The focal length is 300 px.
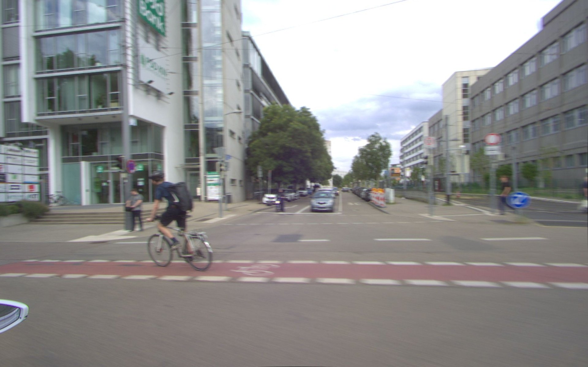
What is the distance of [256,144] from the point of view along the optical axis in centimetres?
3114

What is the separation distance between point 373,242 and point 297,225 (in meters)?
5.09

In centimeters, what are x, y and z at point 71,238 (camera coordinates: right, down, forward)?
(-858, 181, 1156)

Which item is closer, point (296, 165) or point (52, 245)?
point (52, 245)

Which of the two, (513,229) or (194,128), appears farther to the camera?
(194,128)

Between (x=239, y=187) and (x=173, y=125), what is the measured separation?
27.0ft

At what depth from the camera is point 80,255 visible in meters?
7.98

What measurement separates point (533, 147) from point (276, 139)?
129 feet

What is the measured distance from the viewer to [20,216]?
16.1 meters

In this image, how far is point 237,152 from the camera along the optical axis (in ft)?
97.4

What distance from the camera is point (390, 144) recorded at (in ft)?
107

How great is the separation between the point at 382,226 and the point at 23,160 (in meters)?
19.8

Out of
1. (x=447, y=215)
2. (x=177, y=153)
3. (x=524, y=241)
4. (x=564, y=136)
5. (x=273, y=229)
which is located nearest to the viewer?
(x=524, y=241)

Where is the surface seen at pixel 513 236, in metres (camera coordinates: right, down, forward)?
(6.32, 1.33, 8.69)

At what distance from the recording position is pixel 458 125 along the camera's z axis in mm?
64573

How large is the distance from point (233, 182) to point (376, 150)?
1541 cm

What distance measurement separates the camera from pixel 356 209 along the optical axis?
2391 cm

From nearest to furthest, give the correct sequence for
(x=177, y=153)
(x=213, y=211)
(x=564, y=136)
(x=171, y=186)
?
(x=171, y=186)
(x=213, y=211)
(x=177, y=153)
(x=564, y=136)

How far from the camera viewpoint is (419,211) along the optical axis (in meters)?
18.8

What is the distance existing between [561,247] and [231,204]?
21.4m

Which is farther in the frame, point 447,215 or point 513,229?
point 447,215

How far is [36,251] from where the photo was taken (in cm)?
872

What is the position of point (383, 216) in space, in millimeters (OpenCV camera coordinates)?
(5061, 1466, 17029)
